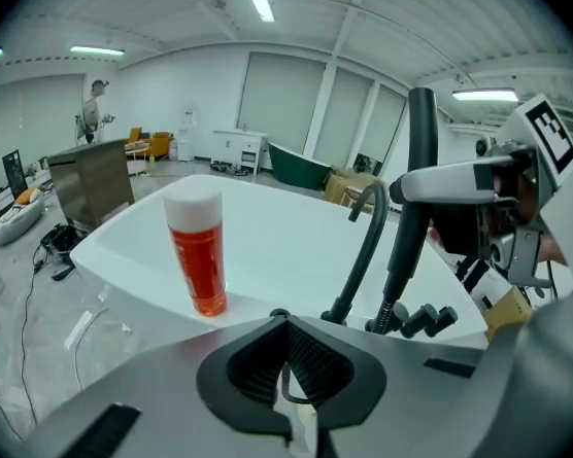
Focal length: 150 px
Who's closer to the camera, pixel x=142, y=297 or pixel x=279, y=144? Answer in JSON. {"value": "pixel x=142, y=297"}
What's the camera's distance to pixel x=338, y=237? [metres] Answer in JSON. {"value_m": 0.907}
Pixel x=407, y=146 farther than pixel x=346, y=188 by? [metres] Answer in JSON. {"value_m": 0.725}
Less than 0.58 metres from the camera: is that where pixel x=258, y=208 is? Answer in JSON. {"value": false}
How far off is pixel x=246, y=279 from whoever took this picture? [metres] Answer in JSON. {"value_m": 0.857}
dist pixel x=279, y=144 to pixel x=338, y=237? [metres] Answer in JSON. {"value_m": 2.875}
